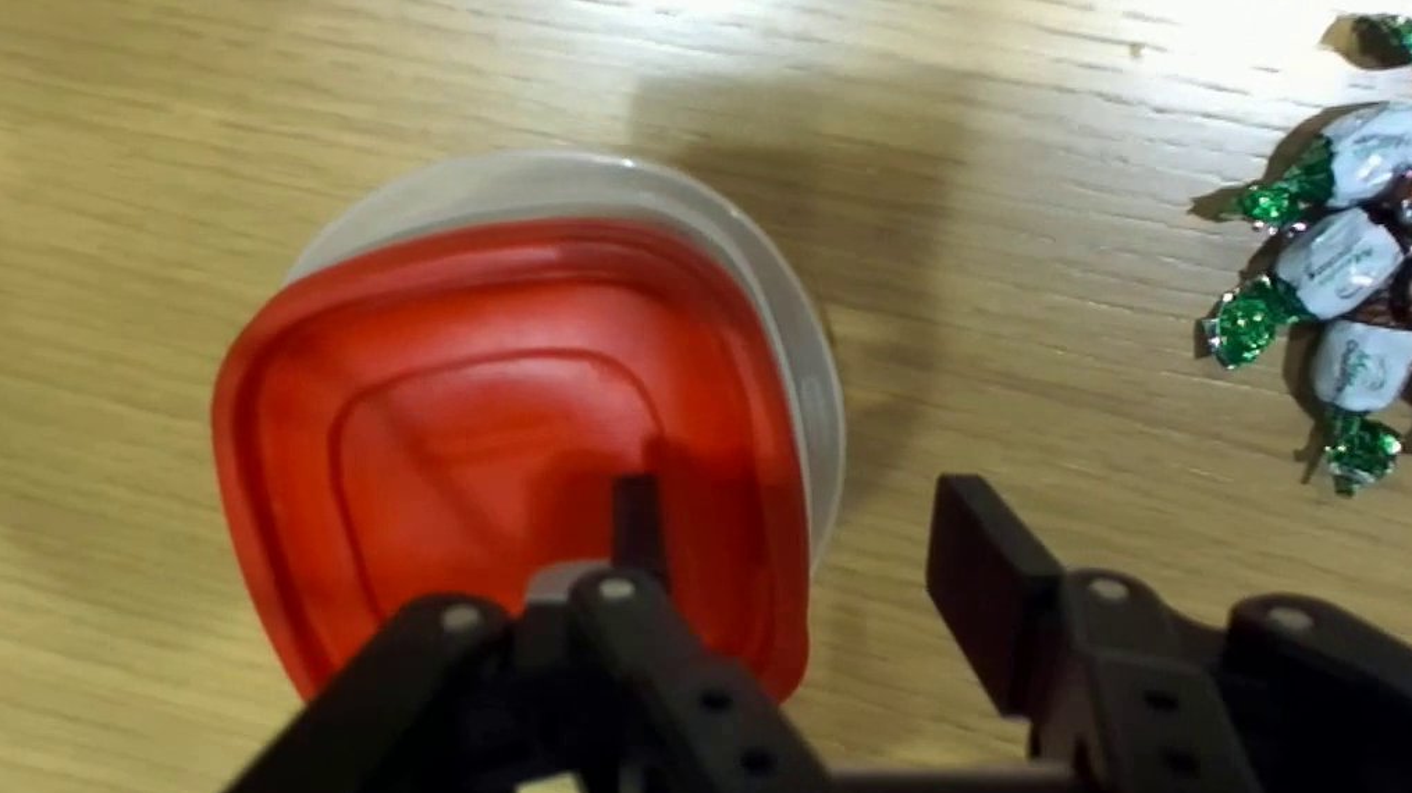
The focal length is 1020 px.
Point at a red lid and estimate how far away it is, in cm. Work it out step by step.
Pixel: (497, 365)
Edge pixels: (217, 459), (797, 459)
Apparent span = 797 - 217 = 580 px
Physical span ≈ 11.1 cm
Depth = focal length × physical span / apparent span = 1020 × 11.1 / 580 = 19.5 cm
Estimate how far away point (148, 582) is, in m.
0.316
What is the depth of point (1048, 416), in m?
0.267
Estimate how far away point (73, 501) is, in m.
0.310
